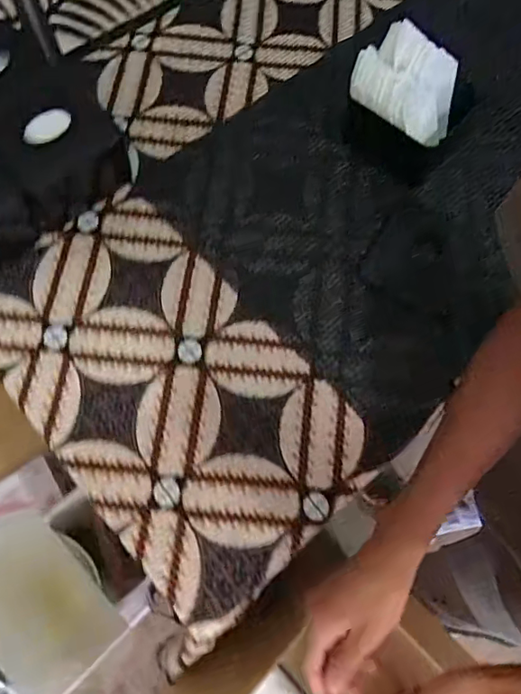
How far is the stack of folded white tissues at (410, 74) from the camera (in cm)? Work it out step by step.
Opposite edges: (358, 52), (449, 113)
Physical size ~ 12.8 cm
Apparent size = sqrt((449 - 358)**2 + (113 - 52)**2) = 110 px
Focal length ~ 550 px
Distance = focal length * physical size / apparent size = 550 * 12.8 / 110 = 64.0 cm
